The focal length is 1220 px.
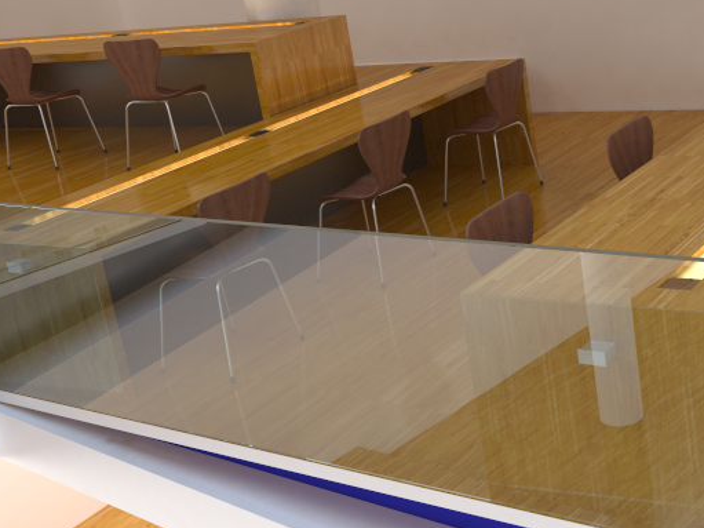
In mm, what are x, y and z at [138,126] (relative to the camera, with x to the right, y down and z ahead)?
(-1337, -873, 7919)

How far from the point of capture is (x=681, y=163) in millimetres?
4122

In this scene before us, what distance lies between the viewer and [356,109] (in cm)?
605

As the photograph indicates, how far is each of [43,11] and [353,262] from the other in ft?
22.7

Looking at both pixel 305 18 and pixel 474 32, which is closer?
pixel 305 18

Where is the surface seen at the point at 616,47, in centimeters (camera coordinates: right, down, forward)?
(170, -139, 772)

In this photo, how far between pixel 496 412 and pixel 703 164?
4.44 ft

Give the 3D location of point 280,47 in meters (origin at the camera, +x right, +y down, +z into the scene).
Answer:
(-0.36, -1.10, 6.29)

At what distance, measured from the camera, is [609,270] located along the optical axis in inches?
113

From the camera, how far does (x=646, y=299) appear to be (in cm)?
282

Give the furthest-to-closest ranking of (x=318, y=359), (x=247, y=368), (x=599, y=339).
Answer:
1. (x=247, y=368)
2. (x=318, y=359)
3. (x=599, y=339)

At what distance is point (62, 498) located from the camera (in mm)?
10050

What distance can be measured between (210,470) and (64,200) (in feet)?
4.75

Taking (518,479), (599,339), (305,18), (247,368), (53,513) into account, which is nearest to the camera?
(599,339)

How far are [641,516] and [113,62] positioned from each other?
169 inches

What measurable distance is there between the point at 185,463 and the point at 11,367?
879mm

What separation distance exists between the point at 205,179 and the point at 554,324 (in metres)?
2.39

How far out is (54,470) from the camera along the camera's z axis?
4.79 meters

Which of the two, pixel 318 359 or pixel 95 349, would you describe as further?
pixel 95 349

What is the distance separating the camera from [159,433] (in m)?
4.33

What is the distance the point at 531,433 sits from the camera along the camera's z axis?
3204 mm

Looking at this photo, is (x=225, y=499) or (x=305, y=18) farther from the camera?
(x=305, y=18)

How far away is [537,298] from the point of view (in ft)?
9.96
